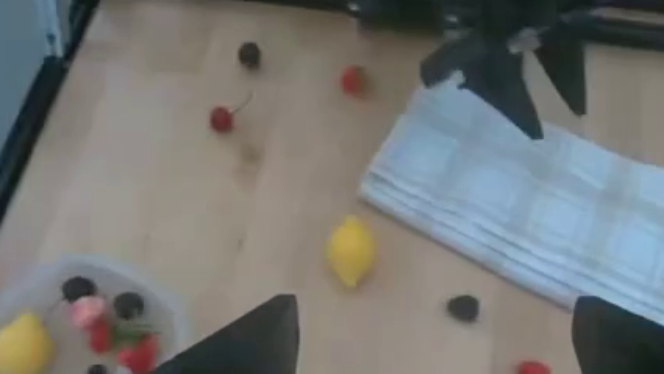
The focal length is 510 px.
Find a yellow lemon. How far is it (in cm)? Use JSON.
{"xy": [352, 243], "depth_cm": 43.0}
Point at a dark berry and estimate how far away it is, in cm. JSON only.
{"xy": [77, 287], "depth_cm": 42.9}
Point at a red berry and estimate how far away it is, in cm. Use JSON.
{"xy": [531, 370], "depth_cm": 42.0}
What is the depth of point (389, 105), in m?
0.524
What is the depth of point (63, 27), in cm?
54.5
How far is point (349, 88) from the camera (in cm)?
52.9
